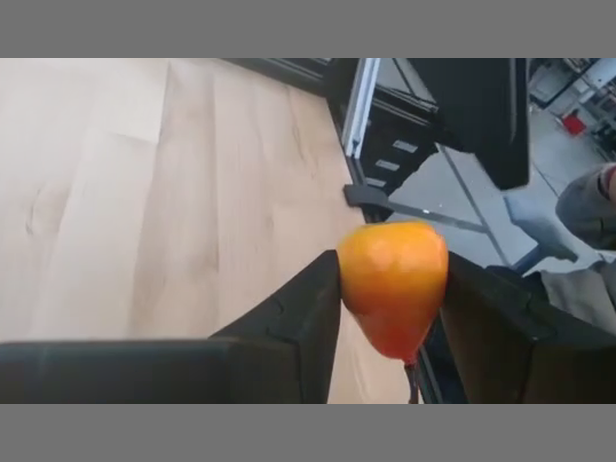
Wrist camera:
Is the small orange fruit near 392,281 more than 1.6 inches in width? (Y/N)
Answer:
N.
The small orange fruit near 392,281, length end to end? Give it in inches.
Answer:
About 1.5 inches.
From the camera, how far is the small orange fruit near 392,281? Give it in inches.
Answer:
About 3.5 inches.
